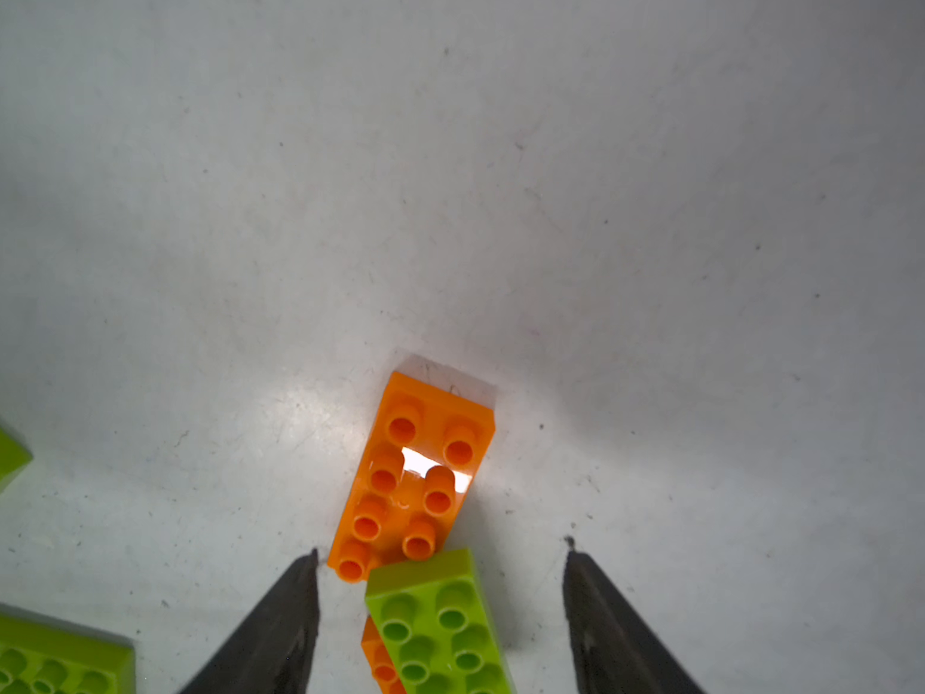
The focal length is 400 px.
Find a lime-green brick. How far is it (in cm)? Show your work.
Location: (427, 604)
Edges: (390, 655), (493, 622)
Apparent span = sqrt((493 - 390)^2 + (655 - 622)^2) = 108 px
Actual span ≈ 3.2 cm
Distance = focal length * actual span / apparent span = 400 * 3.2 / 108 = 11.9 cm
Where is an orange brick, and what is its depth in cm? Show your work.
Location: (431, 434)
Edges: (378, 567), (446, 393)
Apparent span = sqrt((446 - 378)^2 + (567 - 393)^2) = 187 px
Actual span ≈ 5.5 cm
Distance = focal length * actual span / apparent span = 400 * 5.5 / 187 = 11.8 cm
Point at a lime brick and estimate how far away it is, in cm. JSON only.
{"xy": [21, 661], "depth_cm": 15.2}
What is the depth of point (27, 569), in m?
0.15
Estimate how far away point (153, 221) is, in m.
0.11
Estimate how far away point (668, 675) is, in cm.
6.2
